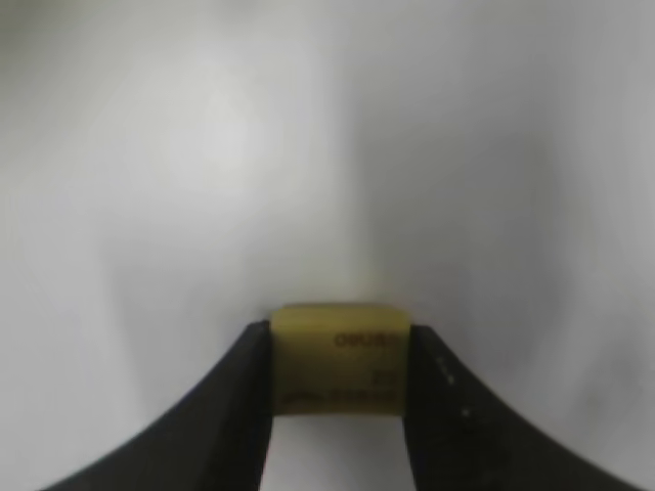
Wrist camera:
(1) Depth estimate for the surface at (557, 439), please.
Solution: About 5.6 in.
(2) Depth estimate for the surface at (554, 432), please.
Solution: About 5.6 in.
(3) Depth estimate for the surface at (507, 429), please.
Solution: About 3.0 in.
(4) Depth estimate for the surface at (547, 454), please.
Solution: About 2.7 in.
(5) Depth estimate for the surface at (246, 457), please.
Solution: About 3.5 in.
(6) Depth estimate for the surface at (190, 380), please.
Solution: About 5.6 in.
